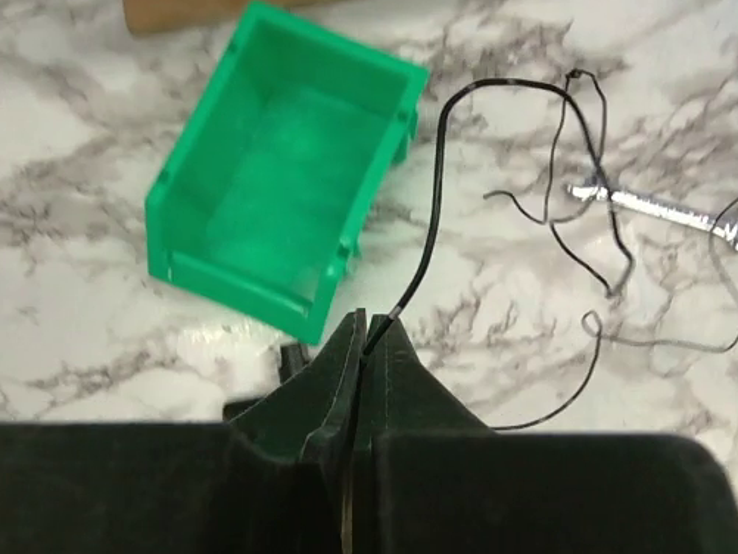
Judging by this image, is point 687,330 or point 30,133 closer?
point 687,330

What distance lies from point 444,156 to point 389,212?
0.190 feet

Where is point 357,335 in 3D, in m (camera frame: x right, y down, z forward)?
(-0.002, 0.012, 0.125)

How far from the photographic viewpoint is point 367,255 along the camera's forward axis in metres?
0.407

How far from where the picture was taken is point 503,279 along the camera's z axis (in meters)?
0.403

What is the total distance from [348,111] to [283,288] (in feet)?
0.446

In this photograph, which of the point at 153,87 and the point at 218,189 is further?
the point at 153,87

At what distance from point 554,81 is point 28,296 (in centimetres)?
40.8

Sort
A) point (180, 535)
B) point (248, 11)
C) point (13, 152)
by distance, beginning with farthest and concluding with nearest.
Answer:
point (13, 152)
point (248, 11)
point (180, 535)

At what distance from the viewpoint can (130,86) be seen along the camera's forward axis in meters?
0.428

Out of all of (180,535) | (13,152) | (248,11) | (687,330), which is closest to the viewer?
(180,535)

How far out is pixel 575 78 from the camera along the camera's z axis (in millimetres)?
422

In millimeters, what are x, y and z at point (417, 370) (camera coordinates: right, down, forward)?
(9, 17, 103)

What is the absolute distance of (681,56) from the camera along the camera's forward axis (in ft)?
1.389

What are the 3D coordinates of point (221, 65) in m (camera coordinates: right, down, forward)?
(-0.088, -0.127, 0.344)

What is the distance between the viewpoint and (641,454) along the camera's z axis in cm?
3.2

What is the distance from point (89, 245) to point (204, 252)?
3.25 inches

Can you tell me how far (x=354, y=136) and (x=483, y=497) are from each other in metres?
0.400

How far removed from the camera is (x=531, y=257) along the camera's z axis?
0.405m

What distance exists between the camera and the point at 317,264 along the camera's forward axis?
1.323 feet

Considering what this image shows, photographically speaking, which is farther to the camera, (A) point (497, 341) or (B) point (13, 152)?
(B) point (13, 152)

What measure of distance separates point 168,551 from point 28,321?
43.5 centimetres

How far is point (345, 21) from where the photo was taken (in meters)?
0.432
